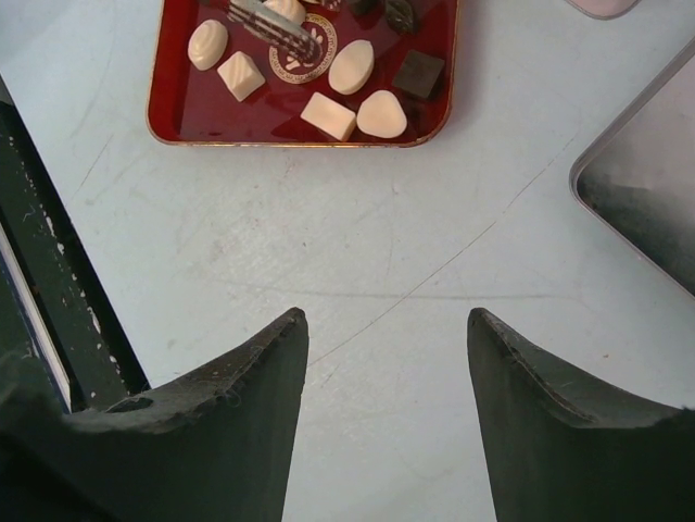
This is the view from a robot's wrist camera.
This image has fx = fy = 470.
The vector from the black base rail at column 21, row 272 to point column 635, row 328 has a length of 49.1 centimeters.
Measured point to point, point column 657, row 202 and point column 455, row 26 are 16.9 centimeters apart.
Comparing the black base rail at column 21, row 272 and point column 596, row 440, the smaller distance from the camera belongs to point column 596, row 440.
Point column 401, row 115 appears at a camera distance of 30.6 centimeters.
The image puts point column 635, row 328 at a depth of 26.3 centimeters.
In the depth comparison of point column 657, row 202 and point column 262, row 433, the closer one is point column 262, row 433.
